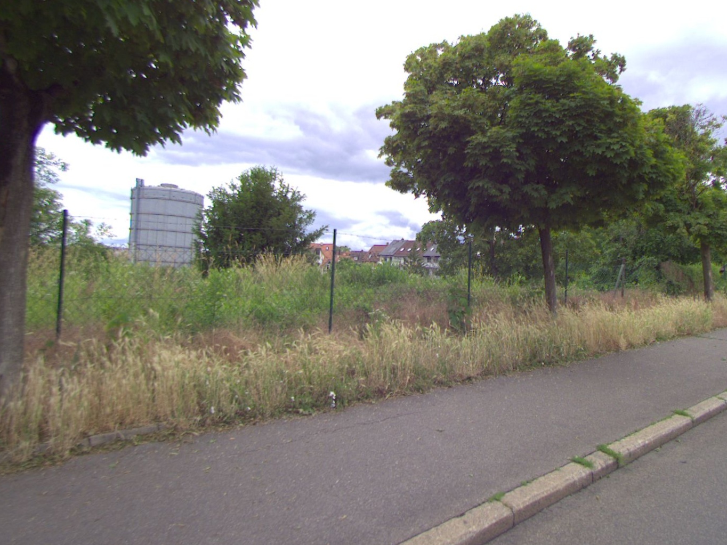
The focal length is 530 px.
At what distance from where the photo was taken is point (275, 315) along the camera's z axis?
7.19 m

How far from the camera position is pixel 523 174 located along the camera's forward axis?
25.7ft

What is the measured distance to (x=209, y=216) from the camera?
1400cm

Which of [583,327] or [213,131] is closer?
[213,131]

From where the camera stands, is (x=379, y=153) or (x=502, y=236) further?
(x=502, y=236)

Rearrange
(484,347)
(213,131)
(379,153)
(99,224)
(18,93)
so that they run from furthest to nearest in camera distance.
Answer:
(99,224), (379,153), (484,347), (213,131), (18,93)

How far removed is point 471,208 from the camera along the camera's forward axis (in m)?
8.24

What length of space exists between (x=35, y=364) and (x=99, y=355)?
0.49 metres

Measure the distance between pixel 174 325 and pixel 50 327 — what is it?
121cm

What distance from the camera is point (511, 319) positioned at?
7954 mm

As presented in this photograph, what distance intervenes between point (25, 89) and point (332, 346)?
3780 mm

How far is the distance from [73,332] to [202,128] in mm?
2146

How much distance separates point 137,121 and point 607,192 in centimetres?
632

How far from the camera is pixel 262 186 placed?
1398 cm

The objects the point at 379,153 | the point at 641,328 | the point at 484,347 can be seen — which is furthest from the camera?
the point at 641,328

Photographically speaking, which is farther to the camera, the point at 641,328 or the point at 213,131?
the point at 641,328

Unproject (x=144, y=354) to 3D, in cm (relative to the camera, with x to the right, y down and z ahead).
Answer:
(-199, 71, 493)

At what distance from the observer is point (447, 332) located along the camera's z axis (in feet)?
21.8

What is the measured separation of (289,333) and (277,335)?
46 centimetres

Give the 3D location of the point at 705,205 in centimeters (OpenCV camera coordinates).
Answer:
(940, -176, 1404)

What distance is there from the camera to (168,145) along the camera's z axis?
4.11 meters

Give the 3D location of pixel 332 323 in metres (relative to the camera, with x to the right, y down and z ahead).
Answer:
(-0.38, 0.62, 6.72)

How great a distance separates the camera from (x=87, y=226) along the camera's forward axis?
47.8ft
